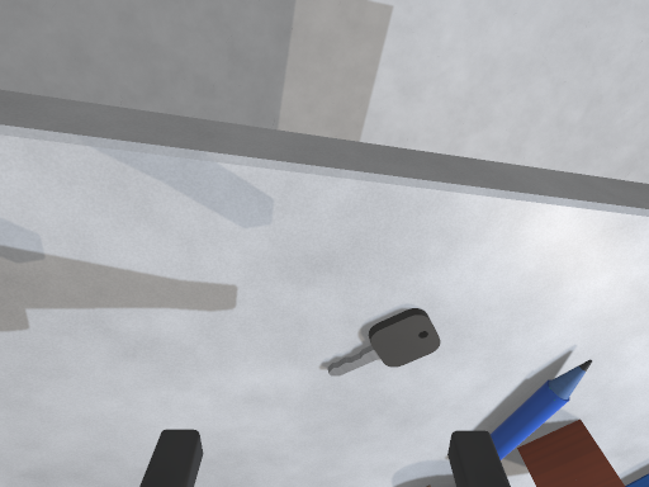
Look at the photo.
Where does the key near column 394, row 343 sit, left or right, with respect to the gripper?
Right

how far till the fingertips are even with the marker near column 536, row 410
About 7 cm

Looking down the gripper's axis, how far ahead of the tips is the block near column 568, row 459?
About 7 cm

Which do the jaws come closer to, the spot at column 221, row 188 or the spot at column 117, row 482?
The spot at column 221, row 188

How far must the fingertips go to be at the spot at column 17, row 208?
About 11 cm

